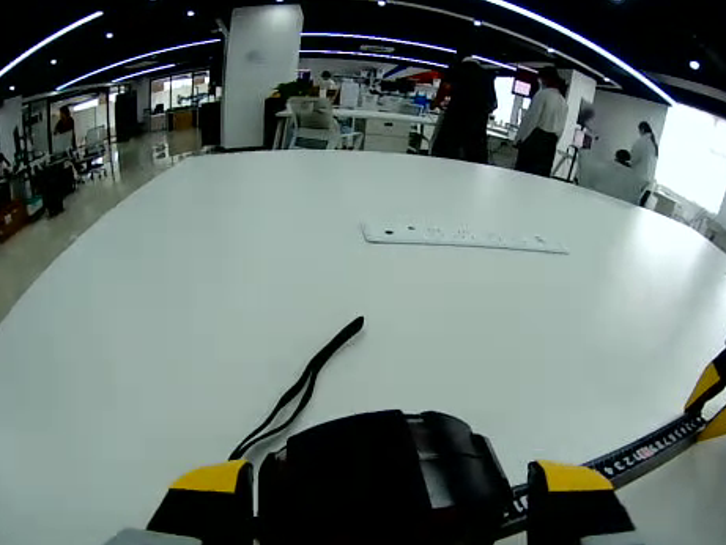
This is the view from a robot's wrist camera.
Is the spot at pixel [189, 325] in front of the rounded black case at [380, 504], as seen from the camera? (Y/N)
N
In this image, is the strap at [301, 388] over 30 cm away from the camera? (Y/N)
N
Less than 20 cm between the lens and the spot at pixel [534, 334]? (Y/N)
N
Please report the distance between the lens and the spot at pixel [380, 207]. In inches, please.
That's 19.2 in.
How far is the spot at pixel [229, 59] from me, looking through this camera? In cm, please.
The camera is 425.7 cm from the spot at pixel [229, 59].
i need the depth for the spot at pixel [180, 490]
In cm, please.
Depth: 7.0 cm.
